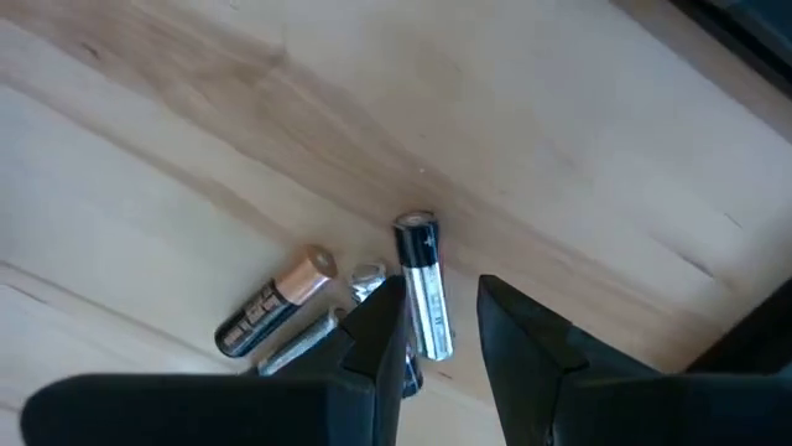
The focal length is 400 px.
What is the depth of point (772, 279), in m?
0.137
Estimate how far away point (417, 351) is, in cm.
13.5
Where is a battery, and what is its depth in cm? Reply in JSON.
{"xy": [416, 228], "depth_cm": 12.1}
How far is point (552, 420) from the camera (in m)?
0.062
